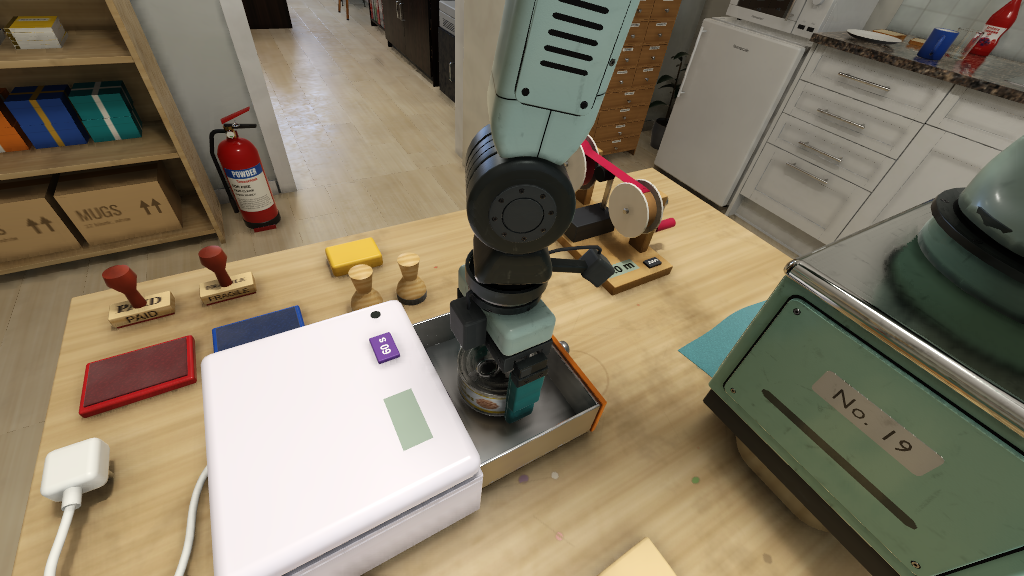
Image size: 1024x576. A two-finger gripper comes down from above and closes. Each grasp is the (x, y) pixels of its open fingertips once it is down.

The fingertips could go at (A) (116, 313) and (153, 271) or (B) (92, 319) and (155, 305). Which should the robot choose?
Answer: A

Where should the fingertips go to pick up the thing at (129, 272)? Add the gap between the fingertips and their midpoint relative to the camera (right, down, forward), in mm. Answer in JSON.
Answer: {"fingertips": [[100, 308], [155, 274]], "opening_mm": 64, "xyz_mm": [-440, 3, 482]}

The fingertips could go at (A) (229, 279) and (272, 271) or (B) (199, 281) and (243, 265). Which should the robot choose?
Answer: B

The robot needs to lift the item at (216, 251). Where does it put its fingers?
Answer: [[197, 275], [242, 267]]

